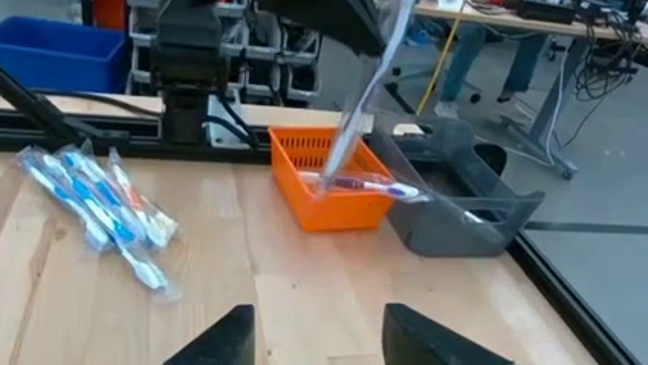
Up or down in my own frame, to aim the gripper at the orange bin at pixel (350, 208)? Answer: down
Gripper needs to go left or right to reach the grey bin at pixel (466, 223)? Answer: right
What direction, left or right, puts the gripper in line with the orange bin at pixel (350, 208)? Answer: right
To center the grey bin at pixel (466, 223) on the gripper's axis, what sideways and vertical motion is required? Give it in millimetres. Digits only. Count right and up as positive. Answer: (193, -109)
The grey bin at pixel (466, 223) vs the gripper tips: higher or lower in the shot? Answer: higher
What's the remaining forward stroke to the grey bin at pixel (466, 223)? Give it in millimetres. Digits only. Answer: 387
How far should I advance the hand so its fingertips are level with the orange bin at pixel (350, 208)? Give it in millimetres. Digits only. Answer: 399
